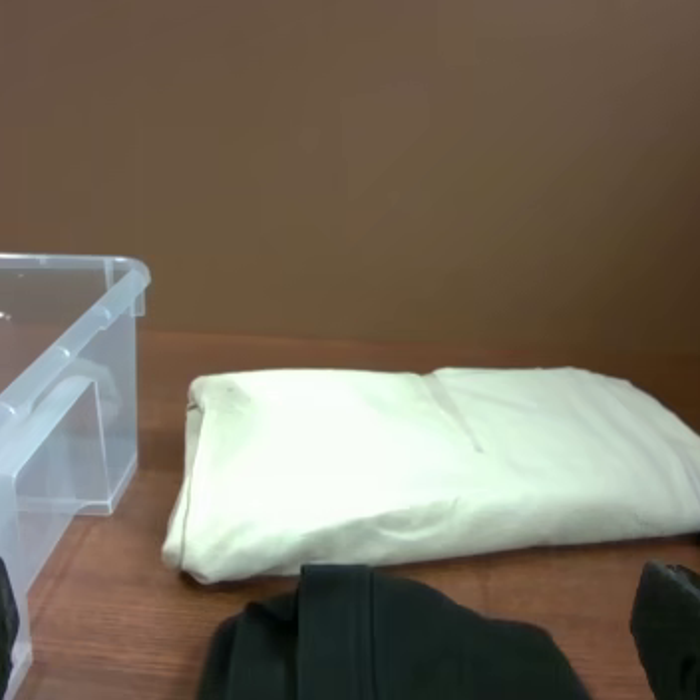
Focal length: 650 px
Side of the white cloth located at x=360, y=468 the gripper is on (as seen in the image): left
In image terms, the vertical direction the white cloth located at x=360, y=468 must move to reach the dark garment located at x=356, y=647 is down.
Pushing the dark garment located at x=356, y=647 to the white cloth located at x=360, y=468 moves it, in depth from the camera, farther
